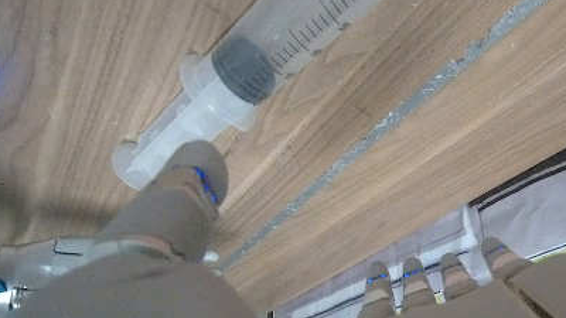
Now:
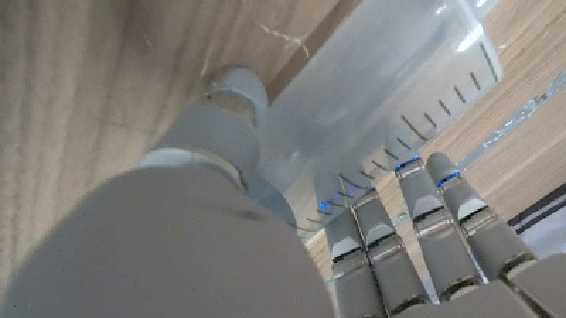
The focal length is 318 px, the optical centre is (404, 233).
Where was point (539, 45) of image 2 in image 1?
[444, 12]
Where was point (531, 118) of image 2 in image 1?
[458, 78]
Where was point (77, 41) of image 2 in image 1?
out of view
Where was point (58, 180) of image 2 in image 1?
[148, 13]
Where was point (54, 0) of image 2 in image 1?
out of view
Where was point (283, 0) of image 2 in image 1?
out of view
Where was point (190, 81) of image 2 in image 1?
out of view
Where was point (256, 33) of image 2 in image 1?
out of view
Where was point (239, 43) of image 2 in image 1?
out of view
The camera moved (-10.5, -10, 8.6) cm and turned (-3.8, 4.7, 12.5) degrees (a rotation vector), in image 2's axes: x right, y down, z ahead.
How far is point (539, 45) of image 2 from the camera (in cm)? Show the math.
Match in image 1: (444, 12)
Lens distortion: small, but non-square pixels can throw off triangulation
Depth ≈ 17.9 cm
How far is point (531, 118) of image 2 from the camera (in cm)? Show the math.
Match in image 1: (458, 78)
Lens distortion: small, but non-square pixels can throw off triangulation
Depth ≈ 24.7 cm
